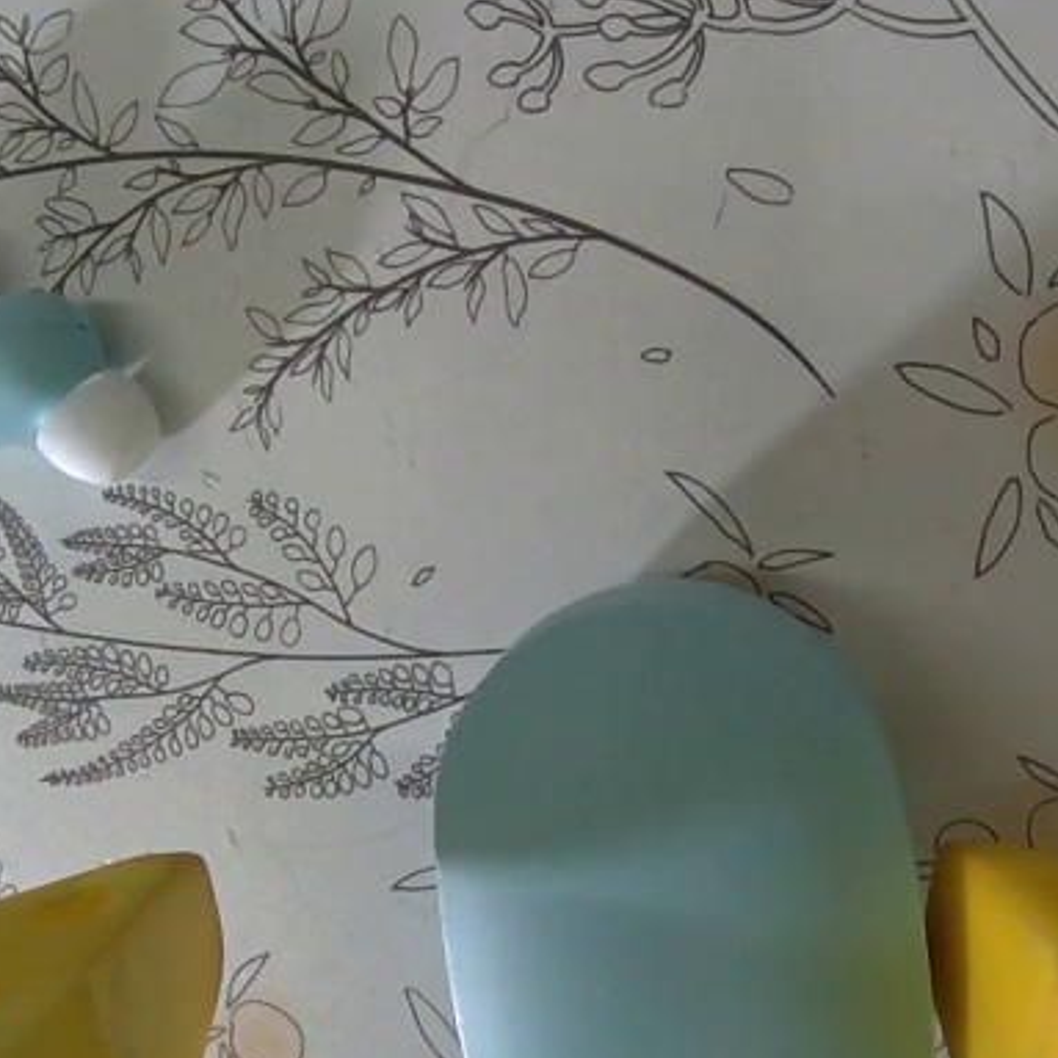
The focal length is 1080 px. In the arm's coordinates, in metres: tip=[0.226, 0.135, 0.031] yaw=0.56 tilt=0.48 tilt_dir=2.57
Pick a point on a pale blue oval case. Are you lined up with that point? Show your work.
Pale blue oval case: pixel (689, 882)
Where the gripper would land: (574, 904)
Gap right in the picture: about 0.011 m
Gap up in the picture: about 0.004 m
Picture right, in the arm's axes = (cos(yaw), sin(yaw)) = (cos(0.56), sin(0.56)) = (0.847, 0.531)
Picture up, in the arm's axes = (-sin(yaw), cos(yaw)) = (-0.531, 0.847)
Move = gap right * picture right + gap up * picture up = 0.011 * (0.847, 0.531) + 0.004 * (-0.531, 0.847) = (0.007, 0.009) m
Goal = tip + move = (0.226, 0.135) + (0.007, 0.009) = (0.233, 0.144) m
Distance to move = sqrt(0.007^2 + 0.009^2) = 0.011 m
Lined up (within 0.02 m)? 0.011 < 0.02, so yes
